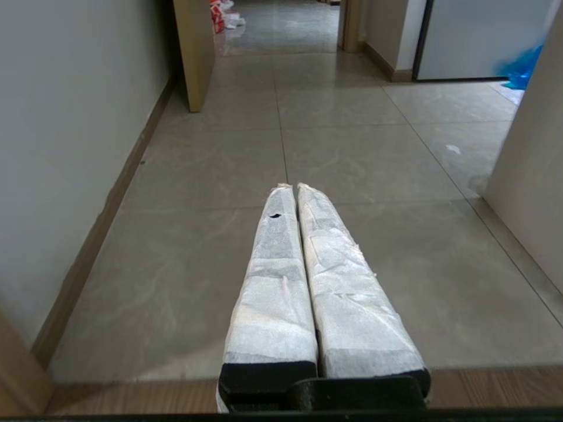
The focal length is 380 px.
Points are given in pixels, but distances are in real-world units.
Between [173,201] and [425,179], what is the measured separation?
93.5 cm

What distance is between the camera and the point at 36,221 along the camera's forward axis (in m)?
0.839

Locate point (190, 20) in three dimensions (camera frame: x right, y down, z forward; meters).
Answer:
(-0.411, -0.857, 1.702)

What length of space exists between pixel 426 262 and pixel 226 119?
1.200 m

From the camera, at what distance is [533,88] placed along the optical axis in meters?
1.093

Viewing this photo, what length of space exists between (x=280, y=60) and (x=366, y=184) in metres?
1.591

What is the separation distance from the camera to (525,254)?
3.761 feet

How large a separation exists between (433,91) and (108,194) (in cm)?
180.0

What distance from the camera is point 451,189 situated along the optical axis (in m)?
1.414

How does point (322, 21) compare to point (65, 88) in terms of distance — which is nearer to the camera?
point (65, 88)

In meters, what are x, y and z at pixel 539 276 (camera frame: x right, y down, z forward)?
(0.705, 0.180, 1.076)

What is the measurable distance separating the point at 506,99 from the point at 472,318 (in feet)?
5.219

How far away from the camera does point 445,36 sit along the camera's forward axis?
6.999ft

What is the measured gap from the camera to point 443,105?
2024mm

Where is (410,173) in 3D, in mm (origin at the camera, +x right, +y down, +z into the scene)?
(493, -141, 1494)

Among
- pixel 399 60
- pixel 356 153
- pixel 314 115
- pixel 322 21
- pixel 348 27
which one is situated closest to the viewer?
pixel 356 153

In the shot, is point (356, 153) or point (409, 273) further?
point (356, 153)

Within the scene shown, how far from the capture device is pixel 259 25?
139.09 inches

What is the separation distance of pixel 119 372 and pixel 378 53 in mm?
2372

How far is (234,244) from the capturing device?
1.162m

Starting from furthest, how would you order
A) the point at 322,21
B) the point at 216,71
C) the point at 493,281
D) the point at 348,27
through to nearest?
1. the point at 322,21
2. the point at 348,27
3. the point at 216,71
4. the point at 493,281

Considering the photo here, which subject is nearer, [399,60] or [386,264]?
[386,264]

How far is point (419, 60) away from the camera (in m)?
2.210
